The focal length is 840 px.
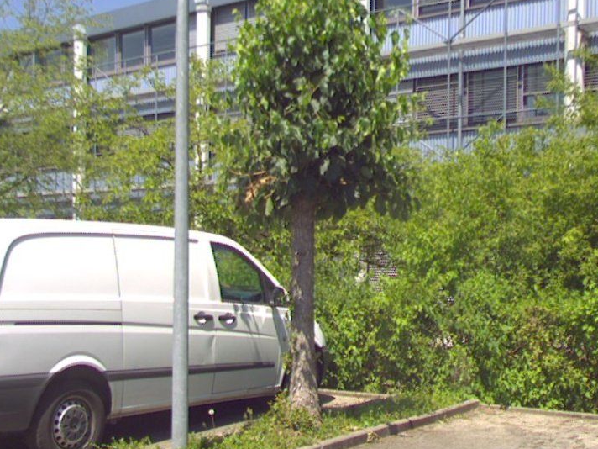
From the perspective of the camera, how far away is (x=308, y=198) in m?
7.11

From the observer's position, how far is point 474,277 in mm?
10885

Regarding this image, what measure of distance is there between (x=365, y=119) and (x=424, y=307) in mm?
3837

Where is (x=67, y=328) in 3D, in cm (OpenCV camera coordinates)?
(-175, 77, 632)

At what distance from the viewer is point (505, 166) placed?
11.6 m

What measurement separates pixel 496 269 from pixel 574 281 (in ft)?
4.16

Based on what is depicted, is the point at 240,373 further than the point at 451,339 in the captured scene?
No

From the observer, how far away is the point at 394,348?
9.77 metres

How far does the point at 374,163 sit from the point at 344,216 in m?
0.57

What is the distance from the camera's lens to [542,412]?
8.51 meters

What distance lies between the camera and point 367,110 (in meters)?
6.98

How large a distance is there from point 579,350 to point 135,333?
4.82m

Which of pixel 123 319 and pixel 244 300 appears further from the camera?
pixel 244 300

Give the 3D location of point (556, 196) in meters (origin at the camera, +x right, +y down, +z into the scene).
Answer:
(3.01, -0.31, 9.80)

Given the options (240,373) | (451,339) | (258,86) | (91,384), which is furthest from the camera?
(451,339)

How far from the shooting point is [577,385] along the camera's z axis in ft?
28.7

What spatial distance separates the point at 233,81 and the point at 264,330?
2.53 metres

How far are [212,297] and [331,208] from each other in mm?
1388

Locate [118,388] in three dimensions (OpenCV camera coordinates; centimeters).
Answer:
(-146, 128, 672)

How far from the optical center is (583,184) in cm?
960

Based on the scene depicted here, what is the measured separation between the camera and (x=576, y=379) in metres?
8.56

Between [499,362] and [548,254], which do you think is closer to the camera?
[499,362]

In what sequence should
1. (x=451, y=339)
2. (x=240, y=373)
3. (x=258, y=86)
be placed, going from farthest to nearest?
(x=451, y=339) → (x=240, y=373) → (x=258, y=86)
